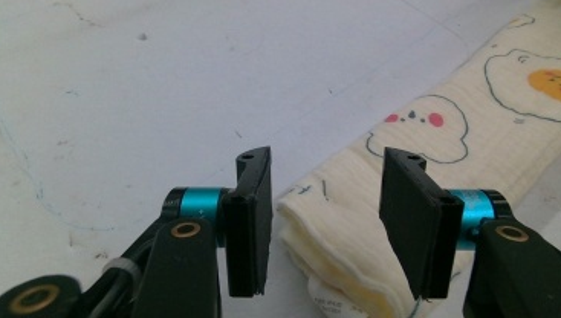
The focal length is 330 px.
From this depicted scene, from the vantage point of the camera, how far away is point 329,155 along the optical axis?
0.179 metres

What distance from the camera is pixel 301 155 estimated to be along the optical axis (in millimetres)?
177

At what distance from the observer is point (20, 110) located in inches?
7.03

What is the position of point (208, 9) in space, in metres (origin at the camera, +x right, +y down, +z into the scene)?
(-0.053, -0.110, 0.245)

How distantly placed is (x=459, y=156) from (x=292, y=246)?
9.0cm

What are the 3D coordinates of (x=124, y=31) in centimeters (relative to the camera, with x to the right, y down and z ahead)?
(-10.4, -8.5, 22.4)

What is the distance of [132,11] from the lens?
0.237 metres

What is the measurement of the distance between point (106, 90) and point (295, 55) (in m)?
0.119

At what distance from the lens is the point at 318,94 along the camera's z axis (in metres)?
0.205

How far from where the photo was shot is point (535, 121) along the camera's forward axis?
167 millimetres

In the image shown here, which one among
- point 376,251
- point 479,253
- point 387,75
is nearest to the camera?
point 479,253

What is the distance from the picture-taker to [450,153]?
0.153 m

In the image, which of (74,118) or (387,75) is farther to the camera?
(387,75)

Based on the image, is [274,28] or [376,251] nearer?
[376,251]

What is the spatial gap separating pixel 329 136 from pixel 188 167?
0.255ft

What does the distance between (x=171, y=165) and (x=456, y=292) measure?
144 millimetres

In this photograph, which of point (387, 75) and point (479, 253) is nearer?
point (479, 253)

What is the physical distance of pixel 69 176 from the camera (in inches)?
6.24

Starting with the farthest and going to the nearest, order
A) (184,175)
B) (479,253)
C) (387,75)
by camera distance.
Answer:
1. (387,75)
2. (184,175)
3. (479,253)

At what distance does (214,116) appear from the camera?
0.616 feet

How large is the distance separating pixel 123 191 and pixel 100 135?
38mm

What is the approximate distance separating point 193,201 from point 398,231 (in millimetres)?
54

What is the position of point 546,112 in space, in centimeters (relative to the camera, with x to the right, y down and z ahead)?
(14.4, -2.5, 17.2)
